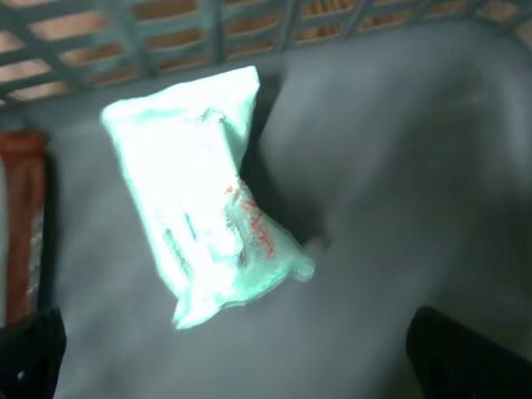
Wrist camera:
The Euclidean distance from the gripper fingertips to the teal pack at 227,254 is 7.9cm.
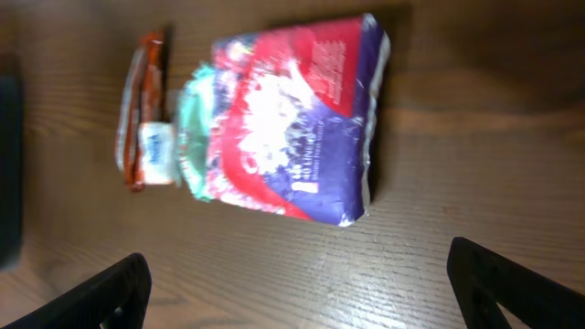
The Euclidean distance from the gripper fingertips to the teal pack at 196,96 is 18.5cm.
